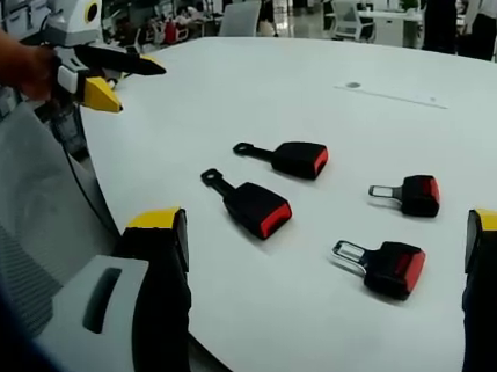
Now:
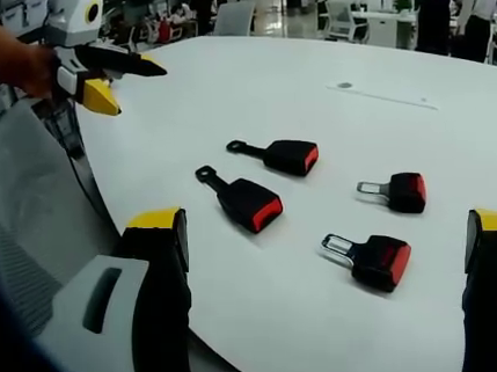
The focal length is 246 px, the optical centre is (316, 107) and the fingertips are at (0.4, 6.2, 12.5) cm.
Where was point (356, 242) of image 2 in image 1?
[368, 249]
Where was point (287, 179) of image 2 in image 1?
[296, 182]
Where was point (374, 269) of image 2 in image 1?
[388, 277]
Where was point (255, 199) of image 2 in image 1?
[263, 205]
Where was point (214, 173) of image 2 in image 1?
[221, 176]
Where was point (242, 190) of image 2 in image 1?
[250, 195]
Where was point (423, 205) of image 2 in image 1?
[437, 209]
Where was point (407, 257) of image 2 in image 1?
[421, 264]
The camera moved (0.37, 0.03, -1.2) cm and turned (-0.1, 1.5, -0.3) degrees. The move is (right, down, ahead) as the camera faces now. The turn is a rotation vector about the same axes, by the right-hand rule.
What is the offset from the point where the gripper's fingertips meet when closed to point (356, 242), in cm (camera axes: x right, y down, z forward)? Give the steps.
Match in image 1: (368, 249)
Lens distortion: too large to triangulate
Depth ~ 22.3 cm
Right of the camera ~ 4.1 cm
Down from the camera ~ 13.9 cm
From the fingertips = (right, down, depth) - fingertips = (4.1, 13.9, 22.3) - (0.4, 6.2, 12.5) = (3.7, 7.7, 9.8) cm
Between the fingers? no
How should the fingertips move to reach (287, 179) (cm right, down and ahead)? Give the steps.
Match in image 1: (296, 182)
Lens distortion: small
Without the rotation = (296, 182) rotated by (0.1, -1.5, 0.3) degrees = (289, 182)
Parallax in y = 182 - 179 = 3 px, too small to triangulate
Depth ~ 33.6 cm
Right of the camera ~ -4.0 cm
Down from the camera ~ 10.1 cm
From the fingertips = (right, down, depth) - fingertips = (-4.0, 10.1, 33.6) - (0.4, 6.2, 12.5) = (-4.4, 3.9, 21.1) cm
Between the fingers? no
